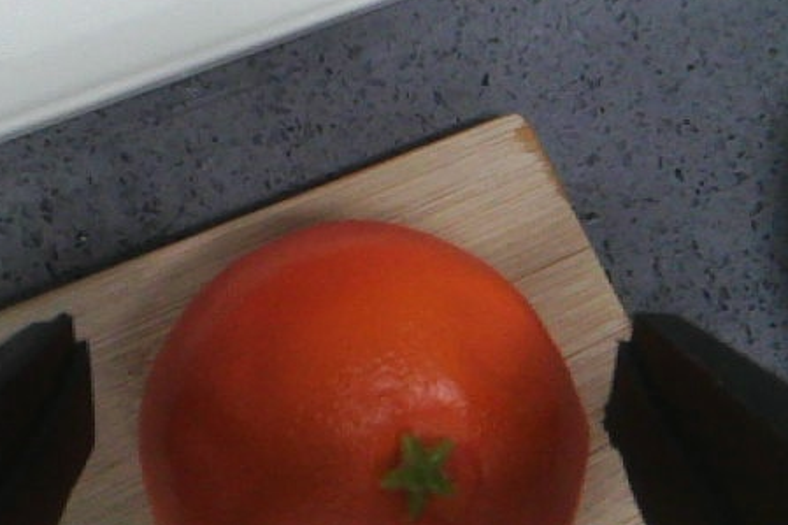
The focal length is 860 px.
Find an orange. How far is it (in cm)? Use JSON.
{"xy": [365, 424], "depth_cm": 11.3}
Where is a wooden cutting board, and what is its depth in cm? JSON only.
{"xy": [479, 186], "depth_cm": 18.7}
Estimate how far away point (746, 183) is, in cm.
21.8
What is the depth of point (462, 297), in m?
0.126
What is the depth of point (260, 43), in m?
0.198
